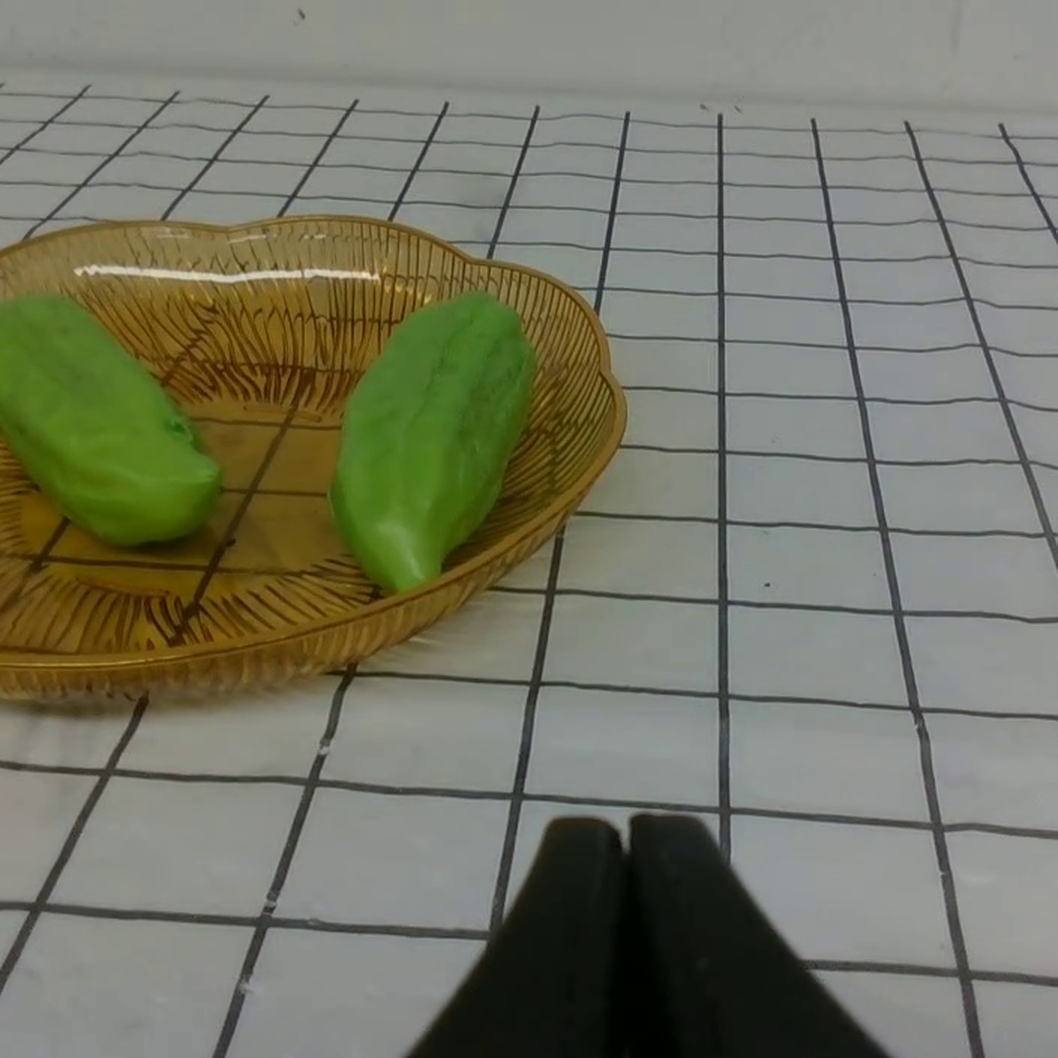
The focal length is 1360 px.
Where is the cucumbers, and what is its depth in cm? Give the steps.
Location: (89, 416)
Endpoints: (27, 471), (151, 373)
Size in pixels = √((151 − 27)² + (471 − 373)²) = 158 px
True size ≈ 4.5 cm
Distance = focal length × true size ÷ size in pixels = 1360 × 4.5 ÷ 158 = 38.7 cm
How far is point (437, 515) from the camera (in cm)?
35.3
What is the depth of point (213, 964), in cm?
27.9
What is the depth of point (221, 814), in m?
0.312
